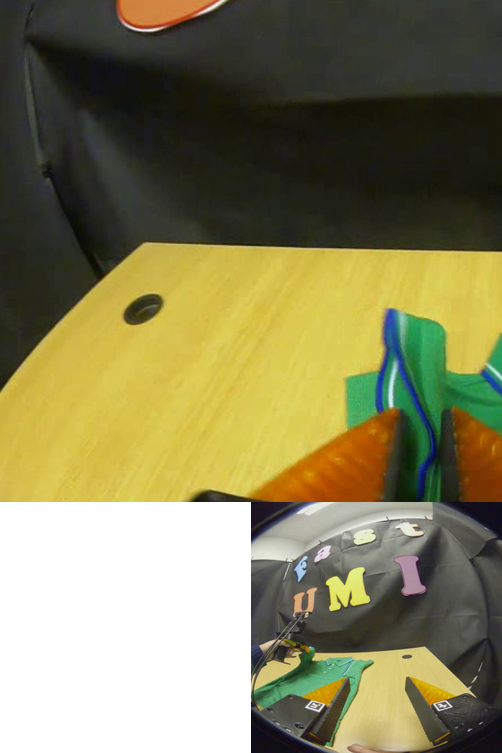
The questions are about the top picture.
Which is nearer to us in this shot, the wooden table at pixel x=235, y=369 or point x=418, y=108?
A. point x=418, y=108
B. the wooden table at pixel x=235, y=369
A
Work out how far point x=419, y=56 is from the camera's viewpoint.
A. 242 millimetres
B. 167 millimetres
A
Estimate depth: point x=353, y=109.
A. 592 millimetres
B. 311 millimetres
B
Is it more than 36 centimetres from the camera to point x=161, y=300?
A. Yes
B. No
A
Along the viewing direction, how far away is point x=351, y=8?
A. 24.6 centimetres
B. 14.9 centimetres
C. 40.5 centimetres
A
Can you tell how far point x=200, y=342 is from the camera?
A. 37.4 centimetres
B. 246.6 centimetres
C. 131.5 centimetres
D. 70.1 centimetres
A
